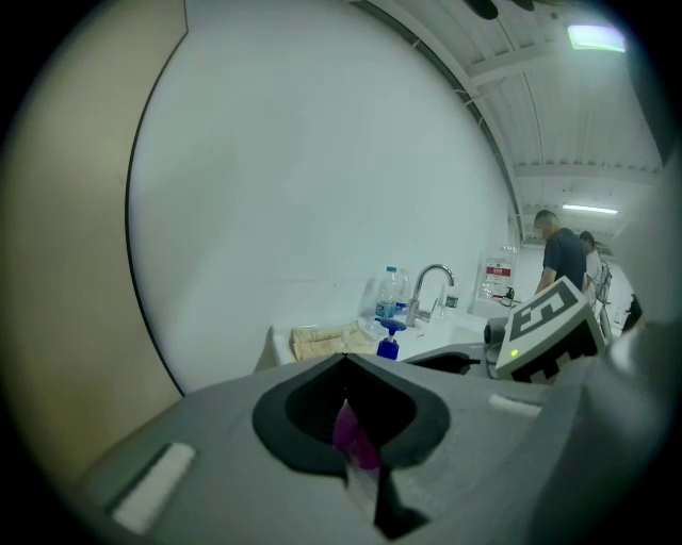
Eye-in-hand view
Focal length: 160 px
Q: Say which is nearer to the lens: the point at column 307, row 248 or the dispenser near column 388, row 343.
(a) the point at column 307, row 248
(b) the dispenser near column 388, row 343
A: b
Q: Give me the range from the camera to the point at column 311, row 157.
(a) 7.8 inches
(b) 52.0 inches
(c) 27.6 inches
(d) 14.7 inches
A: d
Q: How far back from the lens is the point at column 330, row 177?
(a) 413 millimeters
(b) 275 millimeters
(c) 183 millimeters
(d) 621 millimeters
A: a
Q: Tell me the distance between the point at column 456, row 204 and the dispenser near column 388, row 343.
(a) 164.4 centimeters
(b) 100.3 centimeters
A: b
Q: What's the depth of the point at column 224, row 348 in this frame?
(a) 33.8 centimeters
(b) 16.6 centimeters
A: a
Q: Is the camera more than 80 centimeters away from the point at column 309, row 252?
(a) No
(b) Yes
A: a
